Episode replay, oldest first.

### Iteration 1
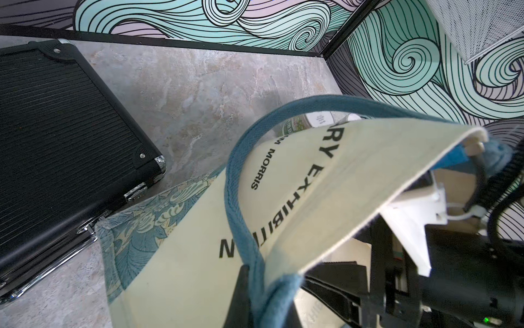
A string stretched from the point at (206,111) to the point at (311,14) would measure 45.3 cm.
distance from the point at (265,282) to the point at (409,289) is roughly 11.5 cm
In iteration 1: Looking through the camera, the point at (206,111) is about 38.5 cm away.

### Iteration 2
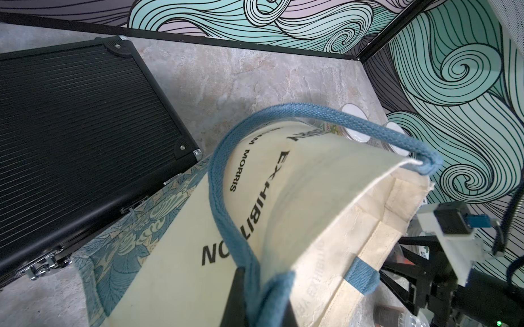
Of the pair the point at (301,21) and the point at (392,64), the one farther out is the point at (392,64).
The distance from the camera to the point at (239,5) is 41.4 cm.
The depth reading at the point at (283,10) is 46.7 cm.
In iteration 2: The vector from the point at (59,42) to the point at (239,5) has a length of 32.6 cm.
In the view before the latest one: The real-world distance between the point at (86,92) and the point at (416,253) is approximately 36.3 cm.
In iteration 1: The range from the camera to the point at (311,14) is 55.3 cm.
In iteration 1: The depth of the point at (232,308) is 6.6 cm.
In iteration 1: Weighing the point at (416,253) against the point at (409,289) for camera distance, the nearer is the point at (416,253).
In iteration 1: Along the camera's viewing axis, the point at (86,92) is 23.5 cm out.
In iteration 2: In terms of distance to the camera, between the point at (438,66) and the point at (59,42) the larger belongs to the point at (438,66).
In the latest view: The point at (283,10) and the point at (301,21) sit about 7.1 cm from each other.
